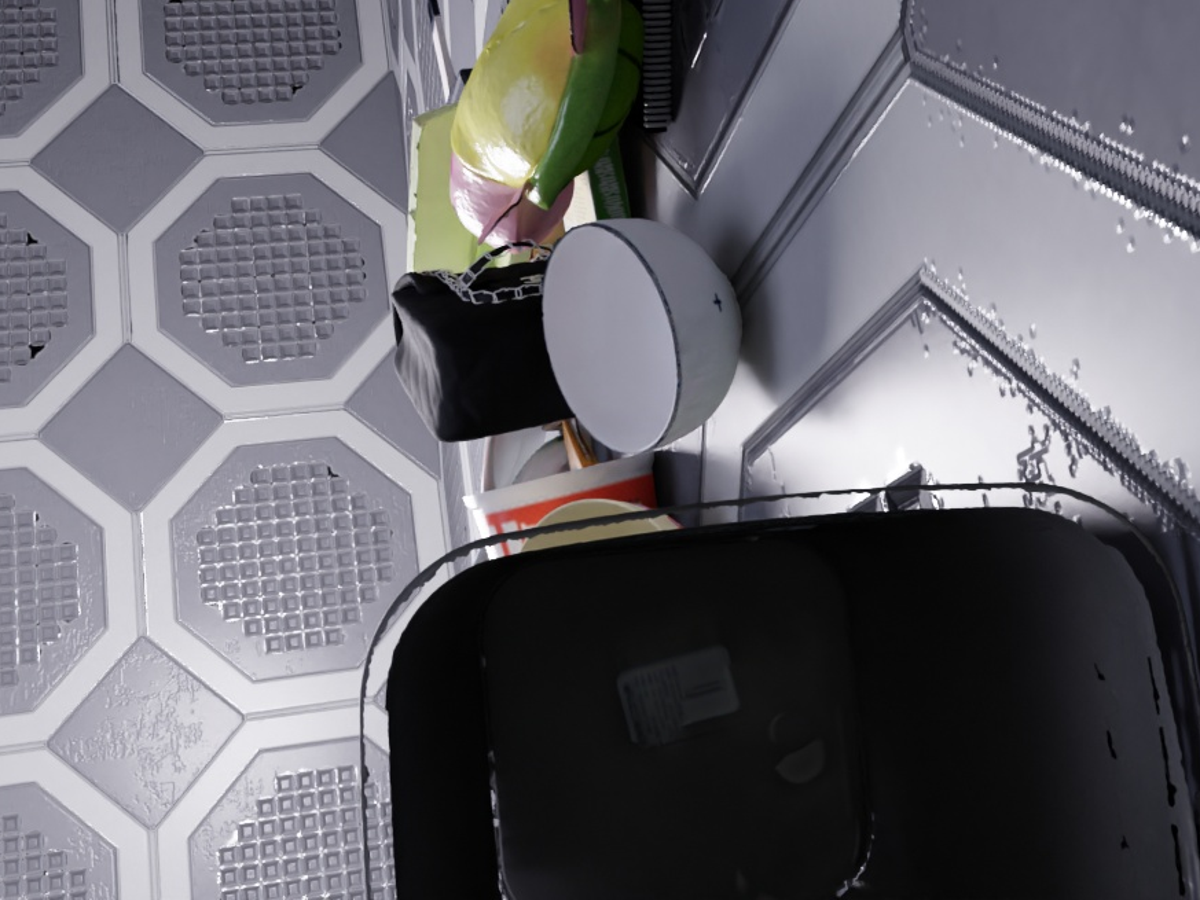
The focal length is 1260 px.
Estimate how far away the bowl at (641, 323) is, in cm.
61.3
